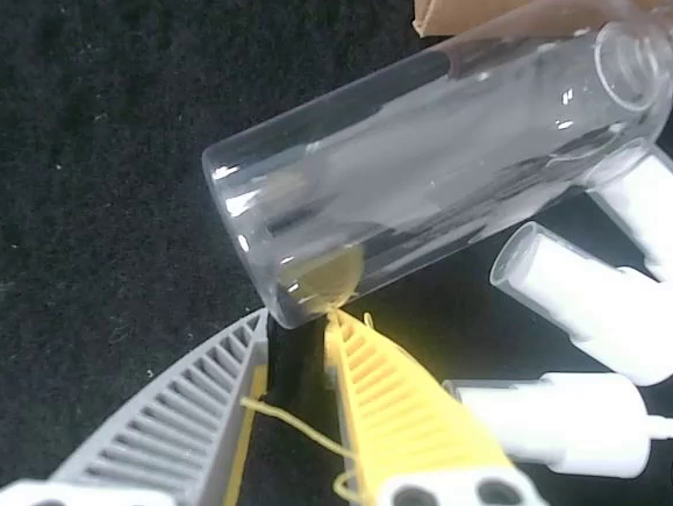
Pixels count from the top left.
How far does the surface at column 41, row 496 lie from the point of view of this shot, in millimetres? 71
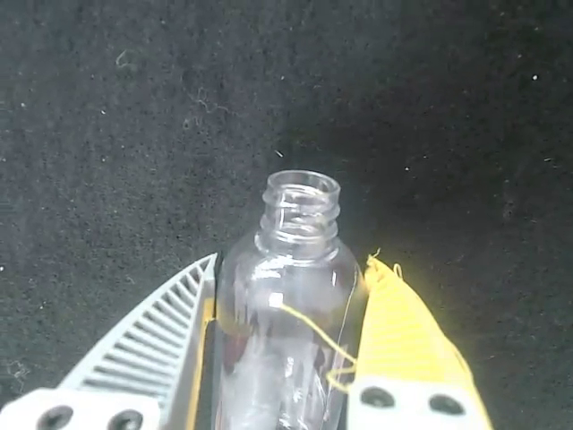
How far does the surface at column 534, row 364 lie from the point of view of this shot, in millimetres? 167
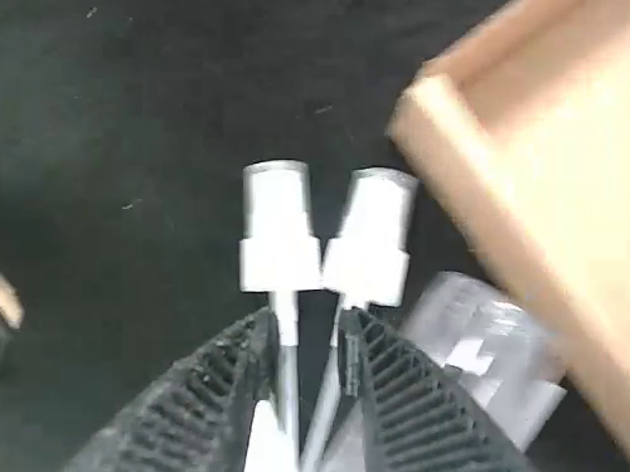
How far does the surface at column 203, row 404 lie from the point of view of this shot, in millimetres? 101
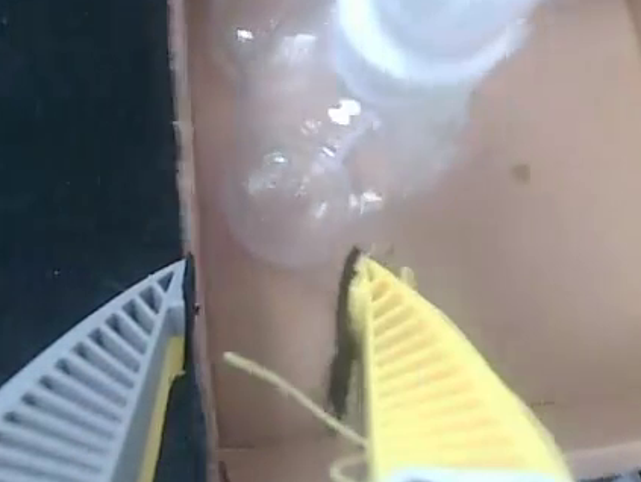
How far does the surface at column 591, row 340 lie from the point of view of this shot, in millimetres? 215
